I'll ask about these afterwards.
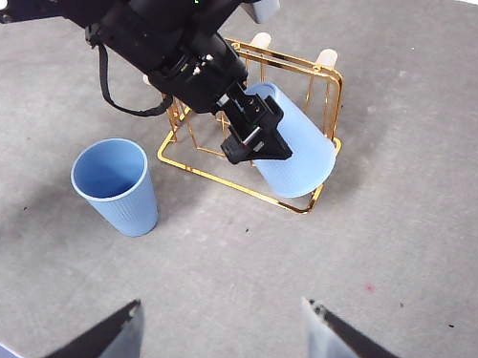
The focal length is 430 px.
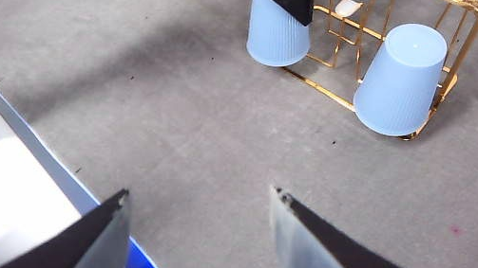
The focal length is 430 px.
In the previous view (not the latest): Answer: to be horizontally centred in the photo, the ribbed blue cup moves right.
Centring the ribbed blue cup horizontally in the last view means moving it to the left.
